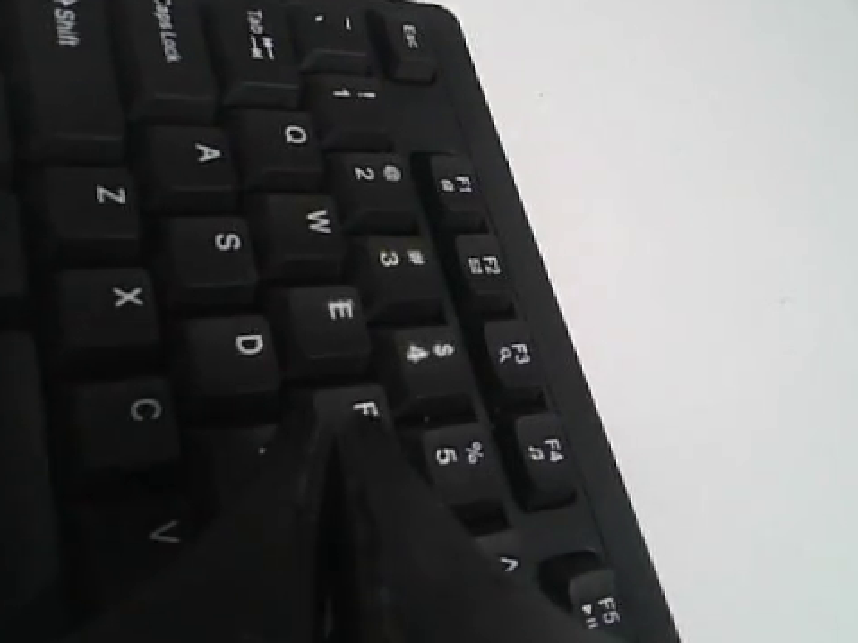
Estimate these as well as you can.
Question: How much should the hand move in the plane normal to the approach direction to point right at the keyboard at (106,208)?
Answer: It's 3.6 centimetres left and 3.3 centimetres up in the gripper's frame.

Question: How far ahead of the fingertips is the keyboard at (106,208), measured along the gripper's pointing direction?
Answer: About 4.1 centimetres along the axis.

